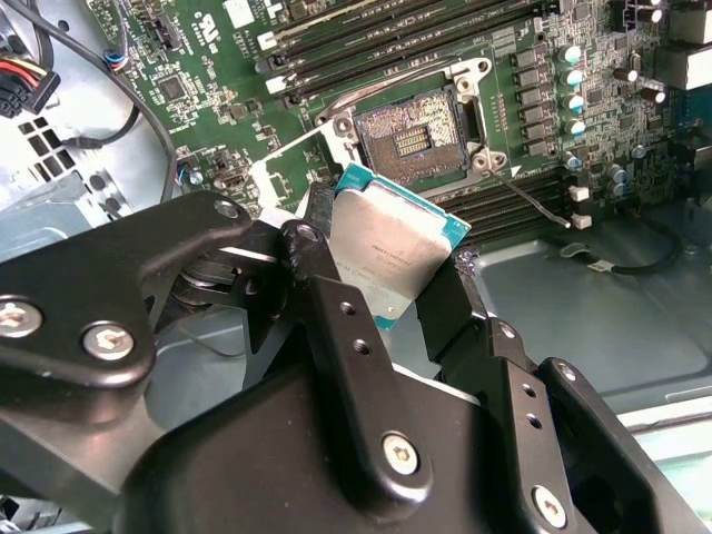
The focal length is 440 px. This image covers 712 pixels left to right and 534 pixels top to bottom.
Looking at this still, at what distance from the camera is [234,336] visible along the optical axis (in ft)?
1.053

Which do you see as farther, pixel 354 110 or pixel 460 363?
pixel 354 110

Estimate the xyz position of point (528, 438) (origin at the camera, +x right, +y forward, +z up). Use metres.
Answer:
(0.031, 0.079, -0.031)

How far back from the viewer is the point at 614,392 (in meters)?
0.195

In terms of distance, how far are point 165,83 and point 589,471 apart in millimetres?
263

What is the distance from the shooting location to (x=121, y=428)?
0.200 feet

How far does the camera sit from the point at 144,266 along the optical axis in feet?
0.257

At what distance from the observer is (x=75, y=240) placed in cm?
7.6

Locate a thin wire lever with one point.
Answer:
(536, 206)

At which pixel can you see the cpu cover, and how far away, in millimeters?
(292,166), 272 millimeters

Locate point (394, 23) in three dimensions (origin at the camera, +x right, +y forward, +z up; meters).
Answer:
(0.021, 0.229, 0.126)

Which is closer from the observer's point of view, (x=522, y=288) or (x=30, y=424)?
(x=30, y=424)

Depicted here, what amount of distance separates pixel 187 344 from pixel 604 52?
33.0cm

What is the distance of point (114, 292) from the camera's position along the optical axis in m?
0.070

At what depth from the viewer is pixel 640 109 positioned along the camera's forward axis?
25.2 centimetres

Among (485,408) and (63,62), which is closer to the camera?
(485,408)

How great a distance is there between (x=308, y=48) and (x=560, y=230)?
0.641ft

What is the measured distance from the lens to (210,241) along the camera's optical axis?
3.81 inches

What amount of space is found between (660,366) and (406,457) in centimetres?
18.6
